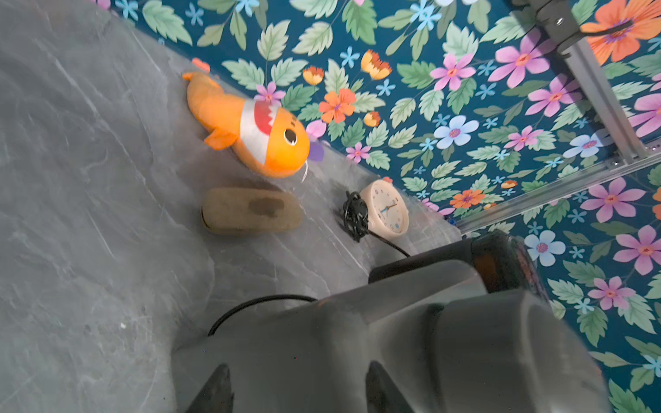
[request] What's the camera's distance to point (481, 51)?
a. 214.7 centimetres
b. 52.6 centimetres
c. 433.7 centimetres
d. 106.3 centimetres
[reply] b.
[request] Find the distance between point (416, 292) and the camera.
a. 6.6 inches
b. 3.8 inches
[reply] a.
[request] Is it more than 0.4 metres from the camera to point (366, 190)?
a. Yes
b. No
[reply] a.
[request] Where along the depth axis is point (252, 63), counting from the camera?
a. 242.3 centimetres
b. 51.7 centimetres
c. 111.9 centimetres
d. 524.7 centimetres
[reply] b.
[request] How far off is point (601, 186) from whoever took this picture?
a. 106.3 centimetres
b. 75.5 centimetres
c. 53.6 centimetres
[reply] b.
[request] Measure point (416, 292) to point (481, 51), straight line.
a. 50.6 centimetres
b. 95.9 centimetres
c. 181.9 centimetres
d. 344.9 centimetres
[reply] a.
